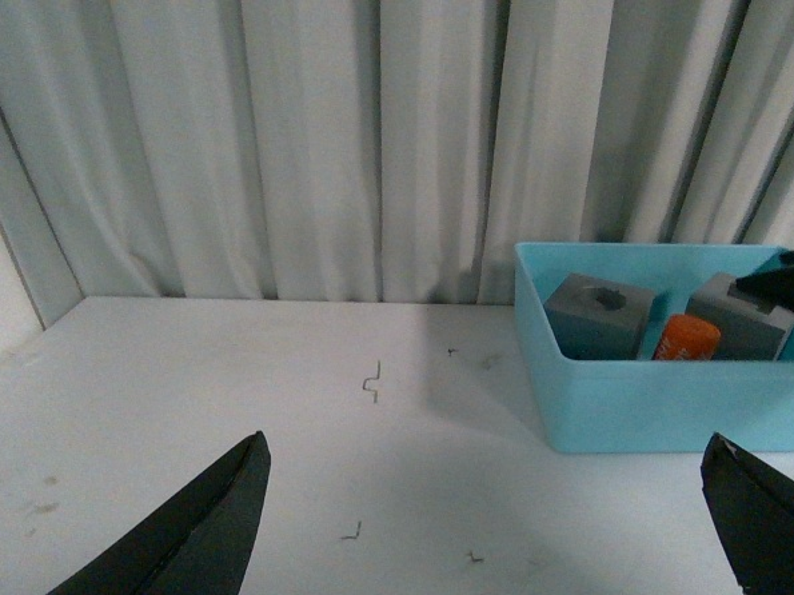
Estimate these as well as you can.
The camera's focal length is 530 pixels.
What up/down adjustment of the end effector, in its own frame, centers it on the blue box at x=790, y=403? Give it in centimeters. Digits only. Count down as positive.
19.4
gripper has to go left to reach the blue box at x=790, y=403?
no
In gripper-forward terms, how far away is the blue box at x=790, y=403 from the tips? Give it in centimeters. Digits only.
25.7
